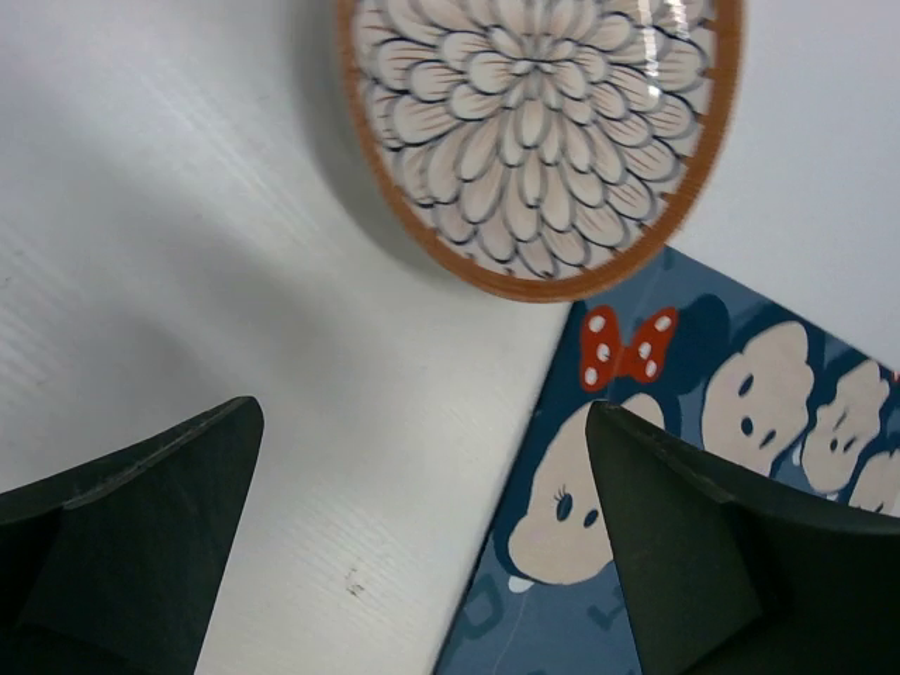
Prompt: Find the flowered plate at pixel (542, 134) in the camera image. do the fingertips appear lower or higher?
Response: lower

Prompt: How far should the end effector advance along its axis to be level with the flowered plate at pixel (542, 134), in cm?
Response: 15.9 cm

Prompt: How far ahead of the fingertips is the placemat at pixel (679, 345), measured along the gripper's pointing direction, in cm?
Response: 14.2 cm

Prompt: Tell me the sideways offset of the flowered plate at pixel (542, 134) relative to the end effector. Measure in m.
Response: right 0.050 m

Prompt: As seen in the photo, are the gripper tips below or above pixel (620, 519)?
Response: above

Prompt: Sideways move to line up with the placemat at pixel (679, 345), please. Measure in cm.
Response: right 15.5 cm

